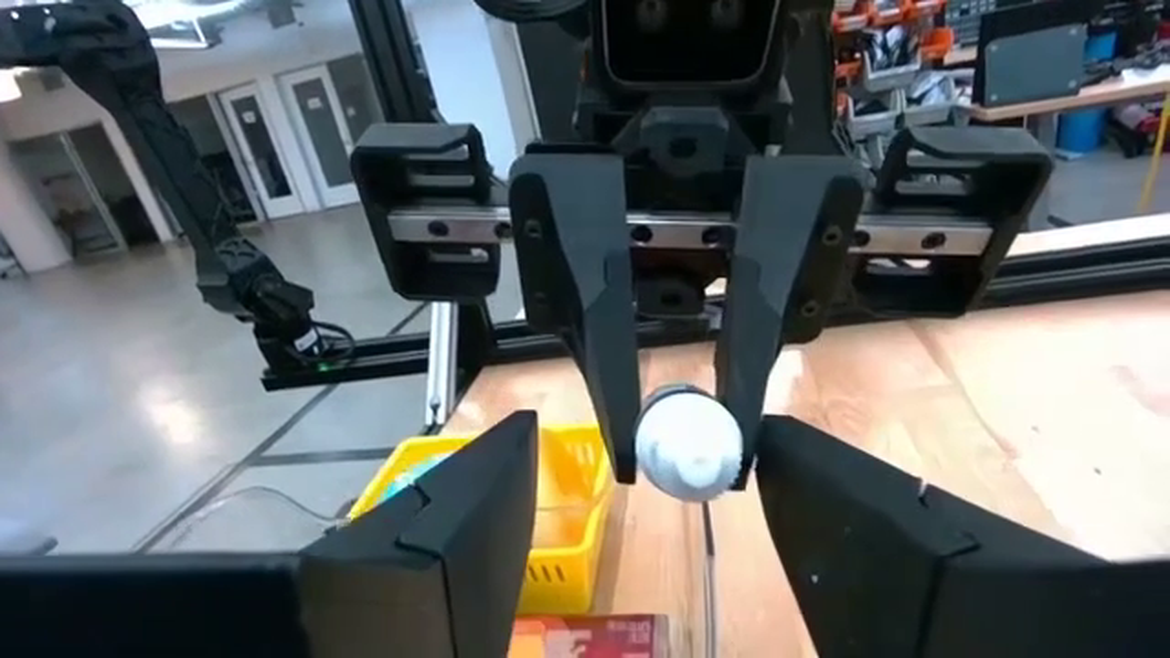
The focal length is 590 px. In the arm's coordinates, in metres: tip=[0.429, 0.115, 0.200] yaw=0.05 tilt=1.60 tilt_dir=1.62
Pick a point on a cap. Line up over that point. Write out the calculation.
Cap: at (686, 441)
Spot straight below the gripper: (645, 432)
Gap right in the picture ≈ 0.006 m
Gap up in the picture ≈ -0.016 m
Picture right, in the arm's axes = (cos(yaw), sin(yaw)) = (cos(0.05), sin(0.05)) = (0.999, 0.050)
Picture up, in the arm's axes = (-sin(yaw), cos(yaw)) = (-0.050, 0.999)
Move = gap right × picture right + gap up × picture up = 0.006 × (0.999, 0.050) + (-0.016) × (-0.050, 0.999) = (0.007, -0.016) m
New position = tip + move = (0.429, 0.115) + (0.007, -0.016) = (0.436, 0.099) m
Distance to move = √(0.007² + (-0.016)²) = 0.017 m
Lined up before the move (within 0.02 m)? 0.017 < 0.02, so yes
